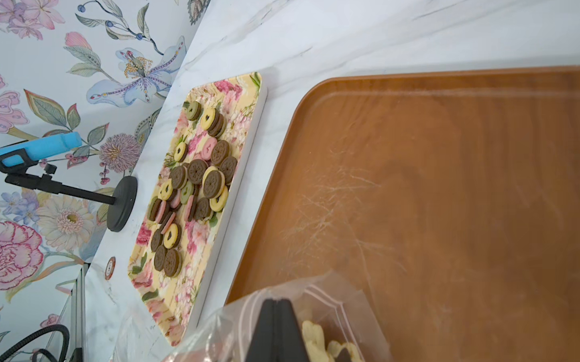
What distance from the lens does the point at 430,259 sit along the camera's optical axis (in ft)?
0.510

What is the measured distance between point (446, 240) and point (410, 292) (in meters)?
0.033

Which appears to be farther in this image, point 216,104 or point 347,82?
point 216,104

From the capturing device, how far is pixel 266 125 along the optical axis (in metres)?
0.297

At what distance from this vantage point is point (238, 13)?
1.417 feet

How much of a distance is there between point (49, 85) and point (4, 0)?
0.449 feet

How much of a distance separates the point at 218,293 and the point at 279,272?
8.9cm

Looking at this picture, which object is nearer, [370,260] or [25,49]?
[370,260]

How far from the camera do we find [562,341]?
0.119 metres

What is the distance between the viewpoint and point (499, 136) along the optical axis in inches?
5.86

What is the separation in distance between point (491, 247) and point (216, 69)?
0.417 metres

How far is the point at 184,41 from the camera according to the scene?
60.1 centimetres

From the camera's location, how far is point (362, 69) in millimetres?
226

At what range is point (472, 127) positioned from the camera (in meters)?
0.158

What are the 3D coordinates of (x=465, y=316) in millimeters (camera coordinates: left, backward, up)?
(-85, -140, -62)

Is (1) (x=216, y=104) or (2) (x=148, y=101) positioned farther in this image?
(2) (x=148, y=101)

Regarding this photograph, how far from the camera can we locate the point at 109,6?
0.499 m

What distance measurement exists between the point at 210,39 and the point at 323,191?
409 millimetres

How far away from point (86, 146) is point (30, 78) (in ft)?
0.494

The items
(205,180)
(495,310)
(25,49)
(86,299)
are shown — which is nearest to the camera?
(495,310)

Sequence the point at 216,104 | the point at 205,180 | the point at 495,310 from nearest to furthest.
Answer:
the point at 495,310 → the point at 205,180 → the point at 216,104

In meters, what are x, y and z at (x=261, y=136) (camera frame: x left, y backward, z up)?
(0.033, -0.297, 0.047)

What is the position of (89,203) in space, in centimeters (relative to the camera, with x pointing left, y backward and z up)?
(47.6, -61.7, -4.8)
